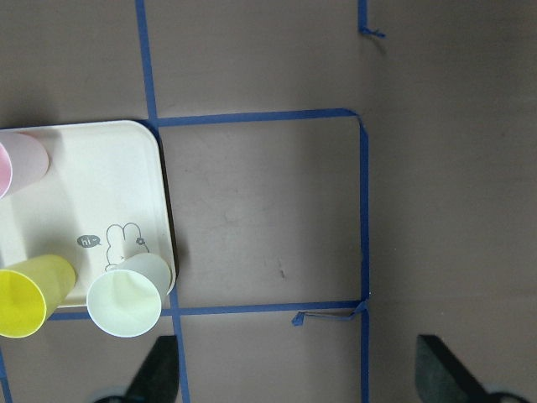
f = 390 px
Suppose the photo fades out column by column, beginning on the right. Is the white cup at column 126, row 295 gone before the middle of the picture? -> No
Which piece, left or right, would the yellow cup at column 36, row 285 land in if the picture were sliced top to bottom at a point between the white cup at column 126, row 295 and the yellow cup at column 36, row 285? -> Left
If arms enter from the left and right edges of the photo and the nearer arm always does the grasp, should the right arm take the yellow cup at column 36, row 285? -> No
